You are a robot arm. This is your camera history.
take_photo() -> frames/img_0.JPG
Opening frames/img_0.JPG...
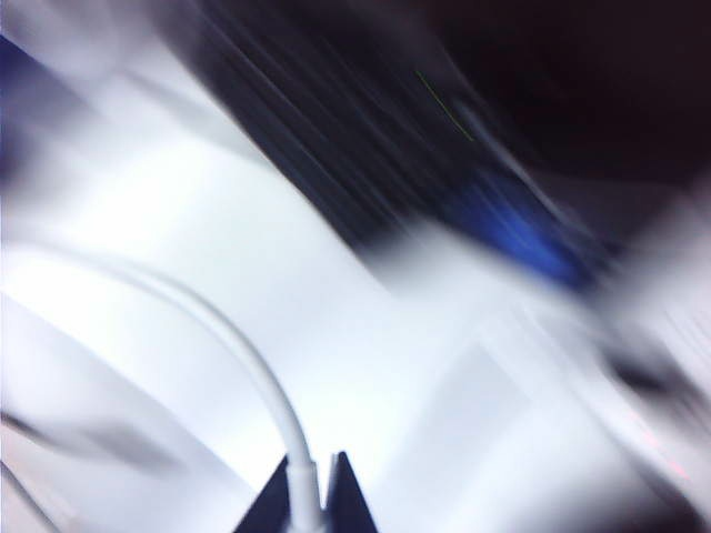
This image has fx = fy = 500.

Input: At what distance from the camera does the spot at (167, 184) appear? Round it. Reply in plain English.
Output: Its depth is about 48 cm.
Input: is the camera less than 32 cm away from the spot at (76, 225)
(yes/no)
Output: no
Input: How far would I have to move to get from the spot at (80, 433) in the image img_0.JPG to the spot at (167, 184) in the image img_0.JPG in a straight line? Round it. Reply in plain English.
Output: About 24 cm apart.
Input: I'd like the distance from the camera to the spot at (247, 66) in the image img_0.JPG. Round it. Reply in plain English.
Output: I'd estimate 47 cm.
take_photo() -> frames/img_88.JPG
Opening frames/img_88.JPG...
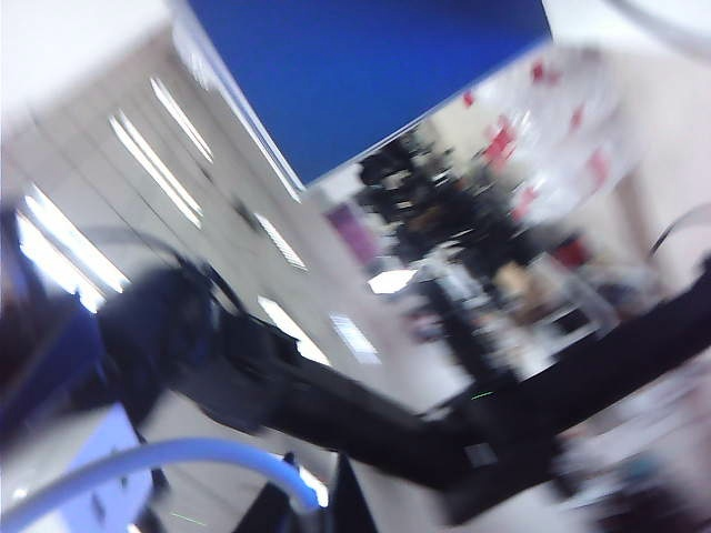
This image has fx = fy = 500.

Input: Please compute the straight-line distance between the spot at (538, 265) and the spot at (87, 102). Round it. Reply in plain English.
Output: Just about 331 cm.
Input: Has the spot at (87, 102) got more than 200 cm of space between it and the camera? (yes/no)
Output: yes
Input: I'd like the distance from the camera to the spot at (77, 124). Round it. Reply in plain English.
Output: It's about 342 cm away.
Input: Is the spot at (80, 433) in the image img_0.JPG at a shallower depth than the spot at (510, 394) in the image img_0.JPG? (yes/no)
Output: no
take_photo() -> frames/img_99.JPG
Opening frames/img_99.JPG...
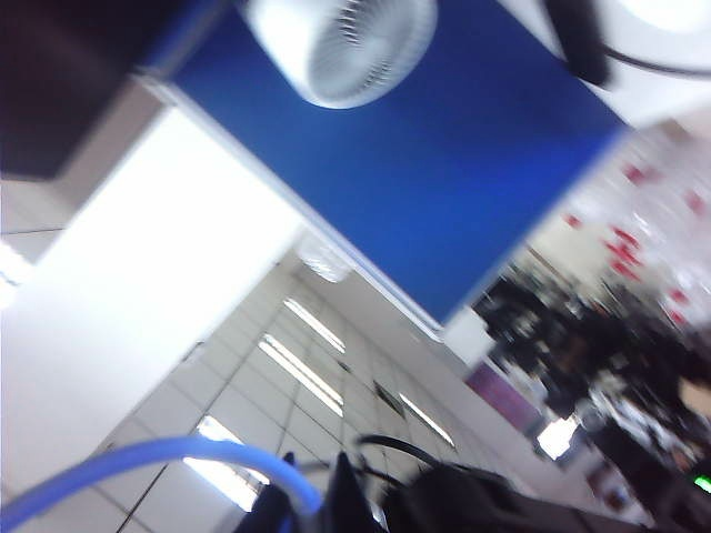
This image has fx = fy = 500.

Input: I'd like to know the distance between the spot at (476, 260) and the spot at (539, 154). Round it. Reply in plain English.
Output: Close to 20 cm.
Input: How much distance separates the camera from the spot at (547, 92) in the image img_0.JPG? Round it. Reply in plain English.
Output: The spot at (547, 92) in the image img_0.JPG sits about 38 cm away.
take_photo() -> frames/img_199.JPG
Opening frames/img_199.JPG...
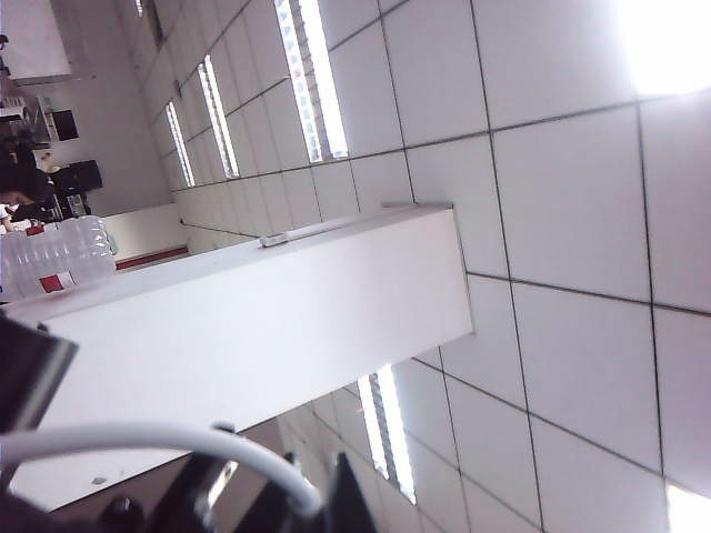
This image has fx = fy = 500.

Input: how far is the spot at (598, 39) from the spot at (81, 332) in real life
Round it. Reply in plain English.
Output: About 167 cm apart.
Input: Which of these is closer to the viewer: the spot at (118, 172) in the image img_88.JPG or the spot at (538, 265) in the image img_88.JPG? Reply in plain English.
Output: It's the spot at (538, 265) in the image img_88.JPG.
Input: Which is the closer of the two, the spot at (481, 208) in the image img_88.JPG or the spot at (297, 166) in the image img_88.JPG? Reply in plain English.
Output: The closer one is the spot at (297, 166) in the image img_88.JPG.
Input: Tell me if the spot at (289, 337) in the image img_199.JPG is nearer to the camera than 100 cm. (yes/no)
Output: no
